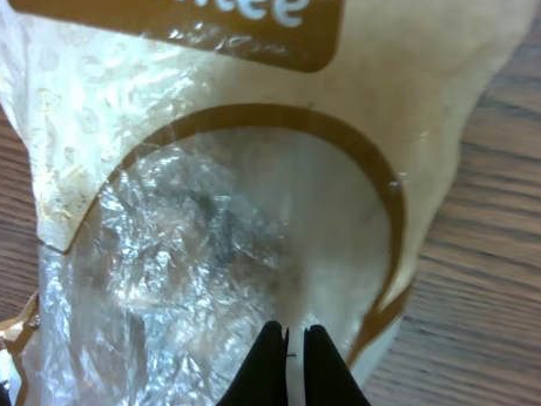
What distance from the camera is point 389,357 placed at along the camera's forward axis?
0.414ft

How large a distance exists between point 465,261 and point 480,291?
0.036ft

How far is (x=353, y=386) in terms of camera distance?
6.2cm

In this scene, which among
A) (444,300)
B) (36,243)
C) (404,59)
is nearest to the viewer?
(404,59)

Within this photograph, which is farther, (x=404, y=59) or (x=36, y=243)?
(x=36, y=243)

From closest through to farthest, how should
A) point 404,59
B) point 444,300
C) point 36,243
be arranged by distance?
1. point 404,59
2. point 444,300
3. point 36,243

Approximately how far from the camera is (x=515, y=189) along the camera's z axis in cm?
10.0

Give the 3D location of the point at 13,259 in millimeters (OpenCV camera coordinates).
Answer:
(-105, 23, 165)

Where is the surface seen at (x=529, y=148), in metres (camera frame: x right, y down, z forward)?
(0.070, -0.015, 0.097)

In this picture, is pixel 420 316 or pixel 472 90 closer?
pixel 472 90

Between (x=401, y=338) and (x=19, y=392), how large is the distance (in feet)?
0.41

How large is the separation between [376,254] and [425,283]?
0.86 inches

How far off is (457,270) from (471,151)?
0.119ft

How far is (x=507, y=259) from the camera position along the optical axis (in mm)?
106

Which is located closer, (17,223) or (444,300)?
(444,300)

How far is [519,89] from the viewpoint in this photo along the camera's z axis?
9.4cm

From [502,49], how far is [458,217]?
0.153ft

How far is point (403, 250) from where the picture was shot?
11.0cm

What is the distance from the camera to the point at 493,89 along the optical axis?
0.10 meters

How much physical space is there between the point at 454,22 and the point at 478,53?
0.034 feet

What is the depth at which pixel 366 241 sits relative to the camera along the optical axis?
107 mm

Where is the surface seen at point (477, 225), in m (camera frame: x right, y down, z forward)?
(0.060, 0.007, 0.106)

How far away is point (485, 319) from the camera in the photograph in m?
0.11
